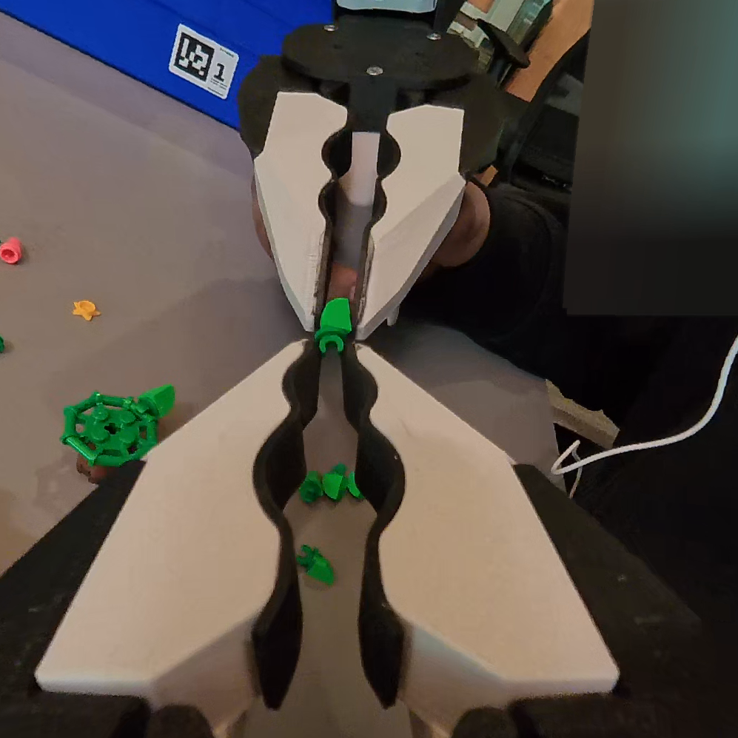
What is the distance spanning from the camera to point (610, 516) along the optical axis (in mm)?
257

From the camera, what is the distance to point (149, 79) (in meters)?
0.407

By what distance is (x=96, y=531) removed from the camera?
79 mm

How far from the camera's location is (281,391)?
0.366 feet

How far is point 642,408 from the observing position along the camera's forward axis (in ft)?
0.943

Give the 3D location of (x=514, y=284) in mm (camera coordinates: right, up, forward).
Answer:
(82, 47, 352)

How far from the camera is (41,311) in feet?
0.739

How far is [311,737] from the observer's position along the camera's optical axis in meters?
0.161

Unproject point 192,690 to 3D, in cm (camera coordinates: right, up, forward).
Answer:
(-1.9, -3.5, 6.2)

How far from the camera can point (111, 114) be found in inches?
14.17

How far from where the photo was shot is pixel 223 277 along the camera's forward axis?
11.65 inches

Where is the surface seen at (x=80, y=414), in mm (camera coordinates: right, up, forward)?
(-89, -14, 178)

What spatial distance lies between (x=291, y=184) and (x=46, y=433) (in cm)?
11.2
